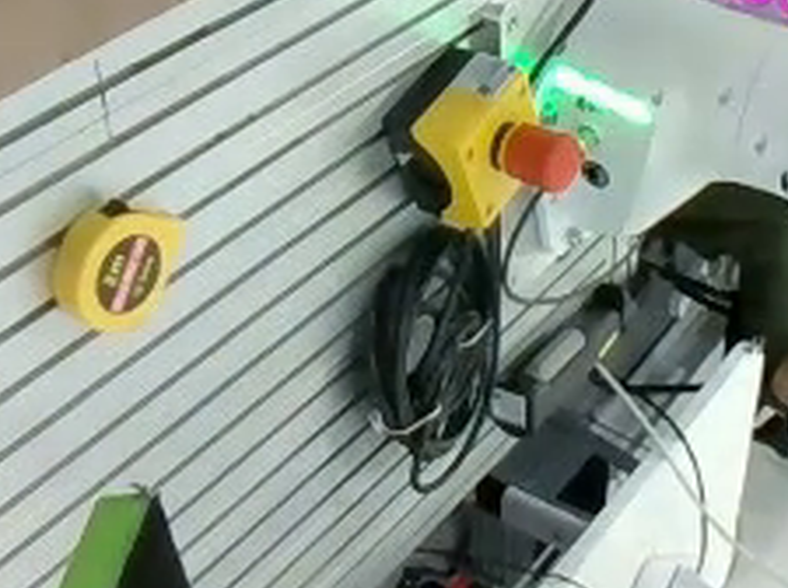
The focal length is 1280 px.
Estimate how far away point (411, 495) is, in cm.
92.3
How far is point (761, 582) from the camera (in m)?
1.490
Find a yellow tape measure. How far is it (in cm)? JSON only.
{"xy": [117, 257], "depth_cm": 56.3}
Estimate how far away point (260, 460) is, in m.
0.748
